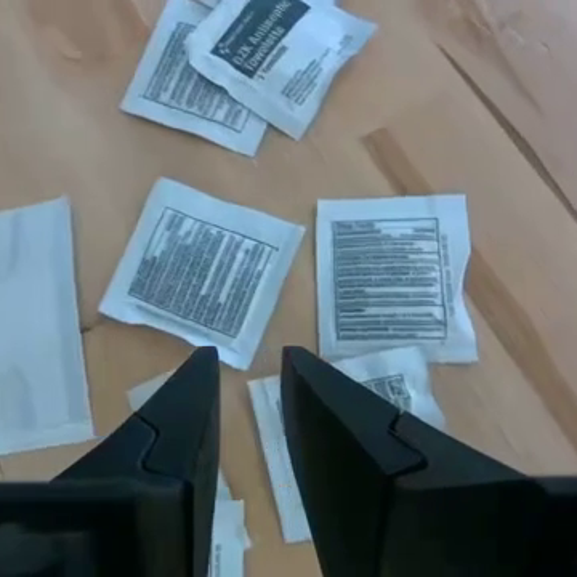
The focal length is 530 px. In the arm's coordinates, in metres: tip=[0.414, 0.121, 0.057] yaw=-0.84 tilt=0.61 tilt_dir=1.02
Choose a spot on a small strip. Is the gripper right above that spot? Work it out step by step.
Small strip: at (266, 441)
Spot straight below the gripper: (283, 388)
Offset right in the picture ≈ -0.006 m
Offset up in the picture ≈ -0.017 m
Picture right, in the arm's axes = (cos(yaw), sin(yaw)) = (cos(-0.84), sin(-0.84)) = (0.667, -0.745)
Picture up, in the arm's axes = (-sin(yaw), cos(yaw)) = (0.745, 0.667)
Move = offset right * picture right + offset up * picture up = -0.006 * (0.667, -0.745) + (-0.017) * (0.745, 0.667) = (-0.017, -0.007) m
Goal = tip + move = (0.414, 0.121) + (-0.017, -0.007) = (0.397, 0.114) m
Length of the move = sqrt((-0.017)^2 + (-0.007)^2) = 0.018 m
Lined up (within 0.02 m)? 0.018 < 0.02, so yes
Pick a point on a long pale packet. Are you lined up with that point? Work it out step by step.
Long pale packet: at (10, 327)
Spot straight below the gripper: (283, 388)
Offset right in the picture ≈ -0.097 m
Offset up in the picture ≈ 0.021 m
Picture right, in the arm's axes = (cos(yaw), sin(yaw)) = (cos(-0.84), sin(-0.84)) = (0.667, -0.745)
Picture up, in the arm's axes = (-sin(yaw), cos(yaw)) = (0.745, 0.667)
Move = offset right * picture right + offset up * picture up = -0.097 * (0.667, -0.745) + 0.021 * (0.745, 0.667) = (-0.049, 0.086) m
Goal = tip + move = (0.414, 0.121) + (-0.049, 0.086) = (0.365, 0.207) m
Length of the move = sqrt((-0.049)^2 + 0.086^2) = 0.099 m
Lined up (within 0.02 m)? 0.099 >= 0.02, so no
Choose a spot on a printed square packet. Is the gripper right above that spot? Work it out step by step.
Printed square packet: at (212, 273)
Spot straight below the gripper: (283, 388)
Offset right in the picture ≈ -0.023 m
Offset up in the picture ≈ 0.038 m
Picture right, in the arm's axes = (cos(yaw), sin(yaw)) = (cos(-0.84), sin(-0.84)) = (0.667, -0.745)
Picture up, in the arm's axes = (-sin(yaw), cos(yaw)) = (0.745, 0.667)
Move = offset right * picture right + offset up * picture up = -0.023 * (0.667, -0.745) + 0.038 * (0.745, 0.667) = (0.013, 0.042) m
Goal = tip + move = (0.414, 0.121) + (0.013, 0.042) = (0.427, 0.163) m
Length of the move = sqrt(0.013^2 + 0.042^2) = 0.044 m
Lined up (within 0.02 m)? 0.044 >= 0.02, so no
